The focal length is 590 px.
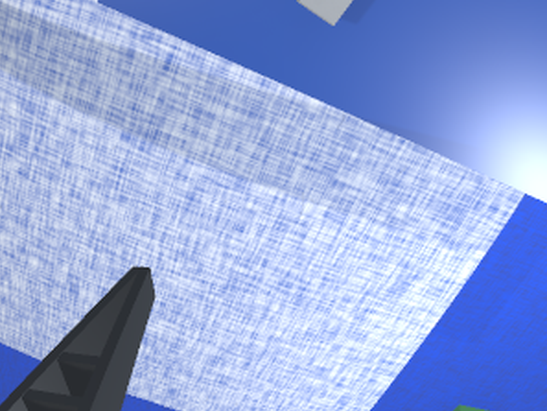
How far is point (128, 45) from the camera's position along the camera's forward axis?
421mm

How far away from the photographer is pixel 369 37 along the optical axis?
1.315 feet

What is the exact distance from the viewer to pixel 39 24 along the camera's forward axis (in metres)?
0.417

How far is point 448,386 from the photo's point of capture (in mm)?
1525
